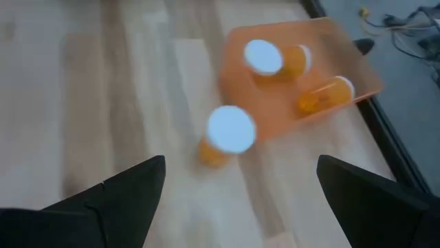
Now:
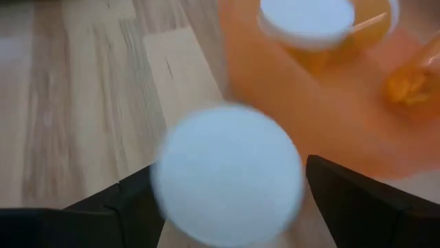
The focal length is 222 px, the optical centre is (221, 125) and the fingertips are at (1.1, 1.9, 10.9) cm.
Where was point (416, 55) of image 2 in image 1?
[315, 87]
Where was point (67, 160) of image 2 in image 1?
[133, 105]
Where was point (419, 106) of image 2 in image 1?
[309, 113]
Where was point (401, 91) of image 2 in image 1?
[303, 104]
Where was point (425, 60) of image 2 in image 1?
[314, 90]
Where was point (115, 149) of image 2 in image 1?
[160, 105]
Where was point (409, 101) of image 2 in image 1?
[306, 110]
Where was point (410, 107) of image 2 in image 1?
[306, 113]
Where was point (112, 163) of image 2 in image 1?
[158, 111]
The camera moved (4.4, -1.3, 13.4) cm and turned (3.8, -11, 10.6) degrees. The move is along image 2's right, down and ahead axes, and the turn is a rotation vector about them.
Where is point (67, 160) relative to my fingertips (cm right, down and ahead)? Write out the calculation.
In image 1: (133, 105)
Lens distortion: small
With the camera's turn undone = (133, 105) rotated by (-3.8, 11, -10.6) degrees = (179, 132)
Disparity in x = 179 - 67 = 112 px
Pixels from centre = 179 - 221 = -42 px
Depth = (focal length * move right - pixels from centre * move ahead) / disparity = (222 * 4.4 - (-42) * 13.4) / 112 = (976.8 - (-562.8)) / 112 = 1539.6 / 112 = 13.7 cm
Right of the camera = (x - centre x) * depth / focal length = (67 - 221) * 13.7 / 222 = -9.5 cm
Down from the camera = (y - centre y) * depth / focal length = (160 - 125) * 13.7 / 222 = 2.2 cm
Offset = (right, down, depth) - fingertips = (-9.5, 2.2, 13.7) - (1.1, 1.9, 10.9) = (-10.6, 0.3, 2.8) cm
Is that point where the fingertips would close? no
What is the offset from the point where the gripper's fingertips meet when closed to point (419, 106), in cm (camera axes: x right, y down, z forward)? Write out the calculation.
In image 1: (309, 113)
Lens distortion: small
With the camera's turn undone = (309, 113) rotated by (-3.8, 11, -10.6) degrees = (360, 105)
Disparity in x = 360 - 419 = -59 px
Pixels from centre = 360 - 221 = 139 px
Depth = (focal length * move right - pixels from centre * move ahead) / disparity = (222 * 4.4 - 139 * 13.4) / (-59) = (976.8 - 1862.6) / (-59) = -885.8 / (-59) = 15.0 cm
Right of the camera ≈ 13.6 cm
Down from the camera ≈ -1.3 cm
Offset = (right, down, depth) - fingertips = (13.6, -1.3, 15.0) - (1.1, 1.9, 10.9) = (12.5, -3.2, 4.1) cm
Is that point where the fingertips would close? no
